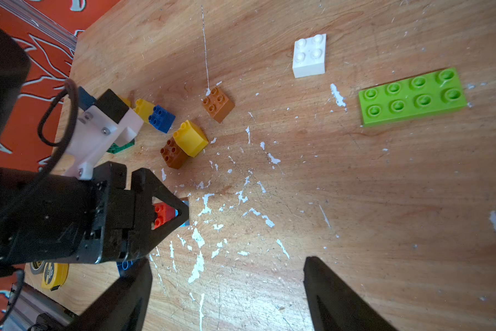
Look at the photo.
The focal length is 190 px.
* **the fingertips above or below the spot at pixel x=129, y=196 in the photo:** below
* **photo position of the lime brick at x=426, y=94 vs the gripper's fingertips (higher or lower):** higher
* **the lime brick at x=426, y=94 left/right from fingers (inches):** 6.3 to the right
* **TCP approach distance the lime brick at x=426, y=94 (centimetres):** 9.5
